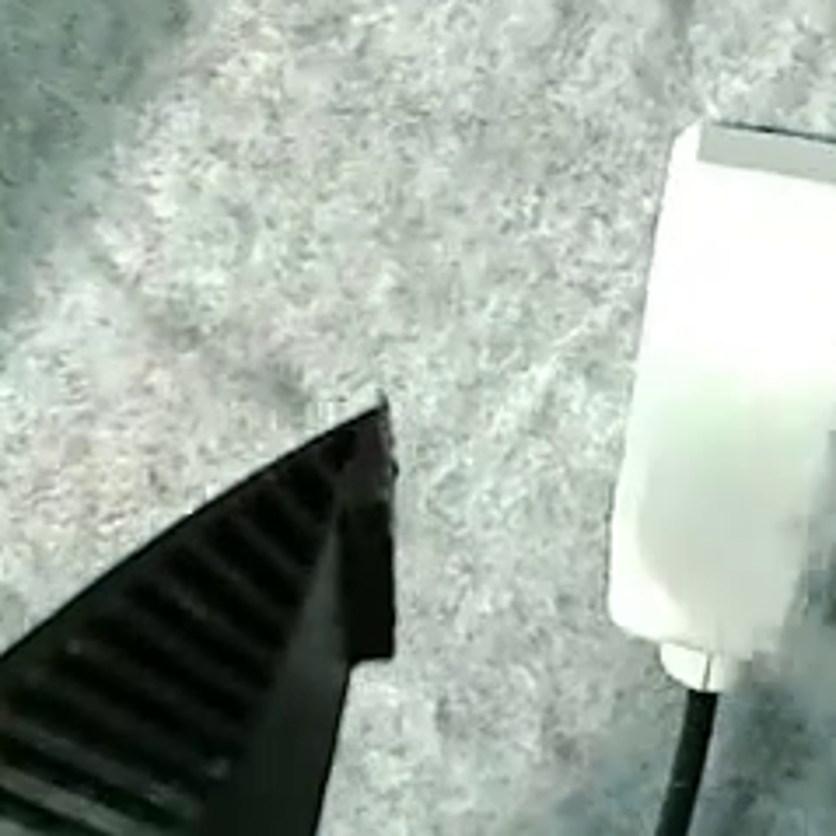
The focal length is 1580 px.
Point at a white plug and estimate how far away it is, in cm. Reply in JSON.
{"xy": [771, 243], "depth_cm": 14.8}
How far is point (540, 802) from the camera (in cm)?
19.1
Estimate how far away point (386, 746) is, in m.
0.19
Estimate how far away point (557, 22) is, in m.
0.17
